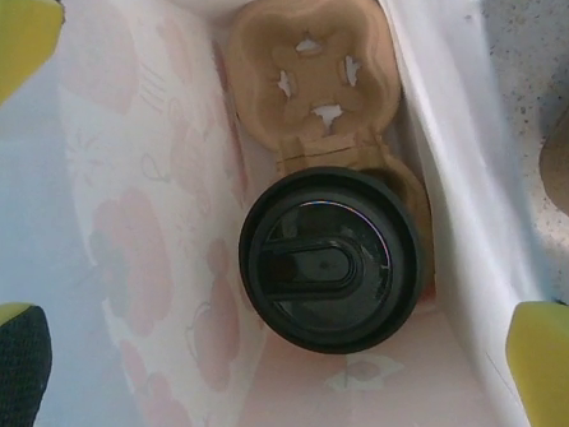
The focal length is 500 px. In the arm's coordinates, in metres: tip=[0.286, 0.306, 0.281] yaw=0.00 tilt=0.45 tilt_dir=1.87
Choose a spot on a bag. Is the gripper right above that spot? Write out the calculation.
Bag: pixel (93, 203)
Where the gripper would land: (316, 208)
Error right in the image ~ -0.069 m
Error up in the image ~ 0.013 m
Image right, in the arm's axes = (cos(yaw), sin(yaw)) = (cos(0.00), sin(0.00)) = (1.000, 0.000)
Image up, in the arm's axes = (-sin(yaw), cos(yaw)) = (0.000, 1.000)
Move = error right * image right + error up * image up = -0.069 * (1.000, 0.000) + 0.013 * (0.000, 1.000) = (-0.069, 0.013) m
New position = tip + move = (0.286, 0.306) + (-0.069, 0.013) = (0.217, 0.319) m
Distance to move = sqrt((-0.069)**2 + 0.013**2) = 0.070 m
Lined up (within 0.02 m)? 0.070 >= 0.02, so no
